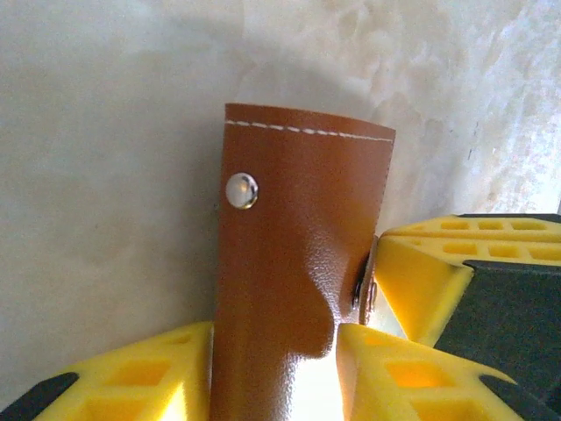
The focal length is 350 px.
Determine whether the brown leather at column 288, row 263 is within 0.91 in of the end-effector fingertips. No.
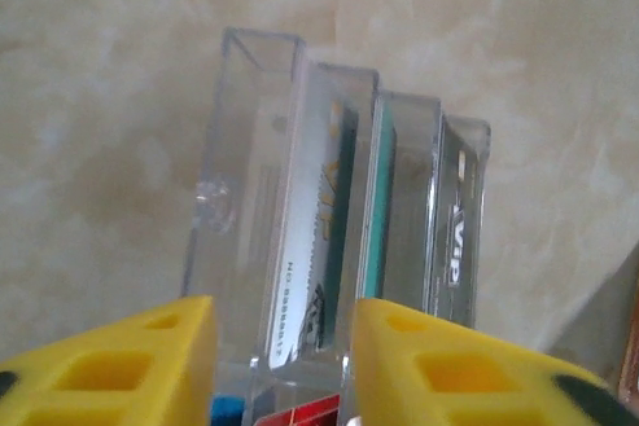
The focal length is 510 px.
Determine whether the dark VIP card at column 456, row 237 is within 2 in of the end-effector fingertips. No.
